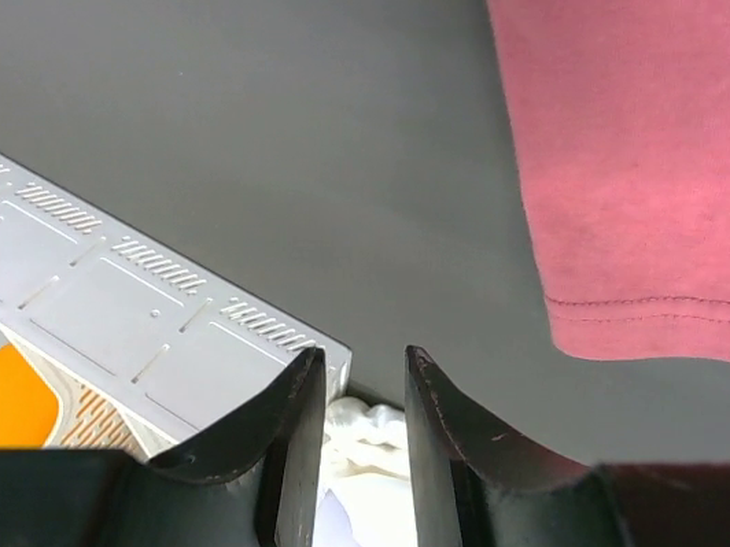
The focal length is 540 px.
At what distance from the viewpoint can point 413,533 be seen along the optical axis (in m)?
0.322

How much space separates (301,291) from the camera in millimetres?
274

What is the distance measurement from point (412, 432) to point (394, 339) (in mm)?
144

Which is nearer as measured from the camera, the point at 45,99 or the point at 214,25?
the point at 214,25

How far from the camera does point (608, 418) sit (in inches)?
8.62

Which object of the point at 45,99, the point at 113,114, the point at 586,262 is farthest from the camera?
the point at 45,99

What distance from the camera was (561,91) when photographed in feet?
0.421

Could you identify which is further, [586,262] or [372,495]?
[372,495]

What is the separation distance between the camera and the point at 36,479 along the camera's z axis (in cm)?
3.3

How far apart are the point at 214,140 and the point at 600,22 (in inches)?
6.30

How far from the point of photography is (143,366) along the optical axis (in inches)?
10.61

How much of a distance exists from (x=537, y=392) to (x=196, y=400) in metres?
0.161

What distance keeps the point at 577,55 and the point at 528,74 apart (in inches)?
0.47

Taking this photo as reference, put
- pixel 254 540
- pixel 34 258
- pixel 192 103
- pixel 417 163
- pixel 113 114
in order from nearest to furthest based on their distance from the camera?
pixel 254 540, pixel 417 163, pixel 192 103, pixel 113 114, pixel 34 258

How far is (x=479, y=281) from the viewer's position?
0.203 meters

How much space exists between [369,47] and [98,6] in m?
0.121

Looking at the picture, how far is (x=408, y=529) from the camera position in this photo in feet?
1.054

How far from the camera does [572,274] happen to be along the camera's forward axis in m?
0.166

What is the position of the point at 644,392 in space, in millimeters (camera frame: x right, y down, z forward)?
(104, 45, 199)

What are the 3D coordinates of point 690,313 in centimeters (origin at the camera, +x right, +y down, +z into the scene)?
(9.6, 1.2, 15.7)

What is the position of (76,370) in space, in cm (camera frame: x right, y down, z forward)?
(-14.5, 4.9, 26.4)

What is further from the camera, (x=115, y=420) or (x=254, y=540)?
(x=115, y=420)

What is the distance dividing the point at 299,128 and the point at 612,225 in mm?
112
